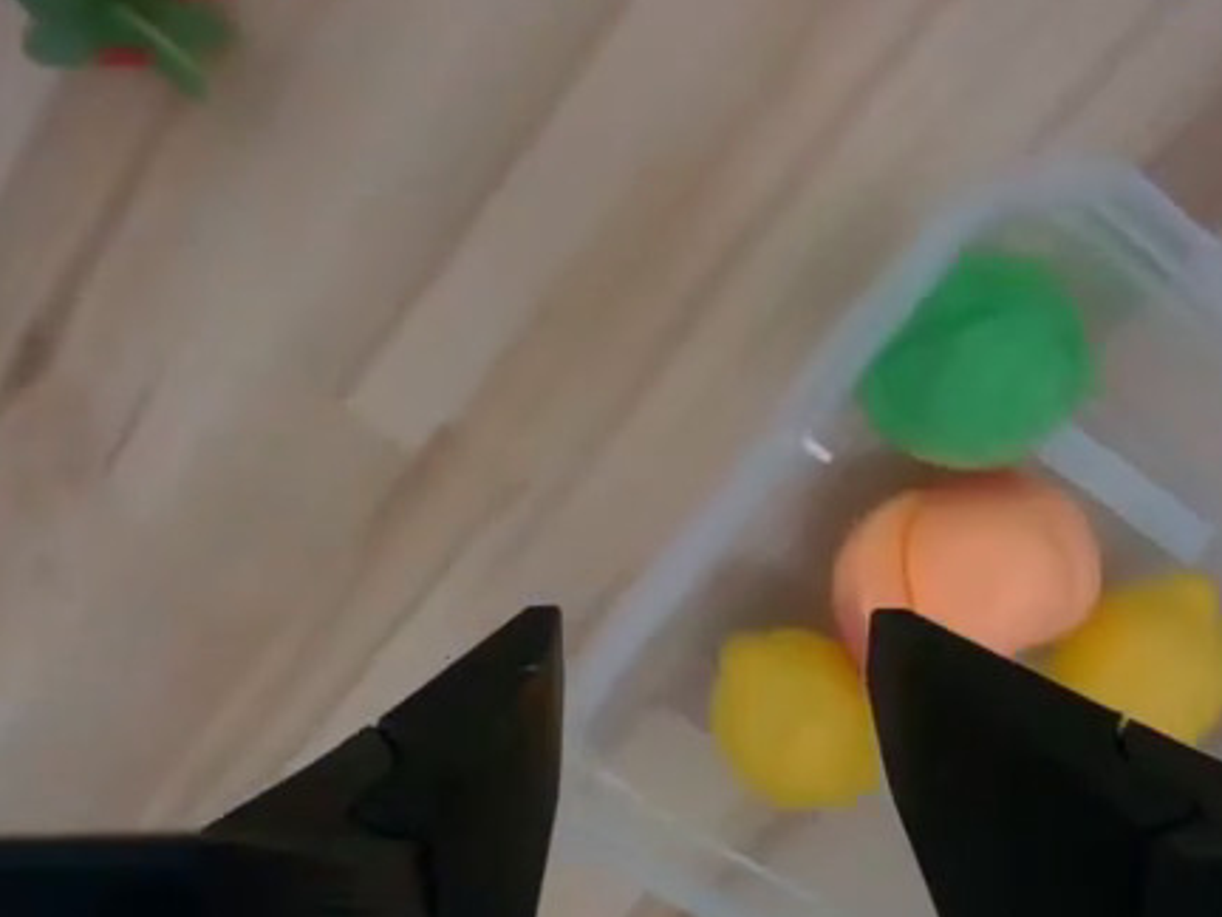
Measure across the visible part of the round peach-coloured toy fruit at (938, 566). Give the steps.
Actual size ≈ 6.3 cm
Opposite edges: (837, 570), (1099, 560)
Apparent size = √((1099 - 837)² + (570 - 560)²) = 262 px
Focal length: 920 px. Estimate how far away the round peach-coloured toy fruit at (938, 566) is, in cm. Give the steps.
Distance from the camera = focal length · actual size / apparent size = 920 · 6.3 / 262 = 22.1 cm
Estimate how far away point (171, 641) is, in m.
0.252
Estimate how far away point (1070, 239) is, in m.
0.225
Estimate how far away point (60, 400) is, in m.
0.229
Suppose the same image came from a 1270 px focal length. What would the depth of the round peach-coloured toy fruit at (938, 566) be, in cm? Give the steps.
Distance from the camera = focal length · actual size / apparent size = 1270 · 6.3 / 262 = 30.5 cm
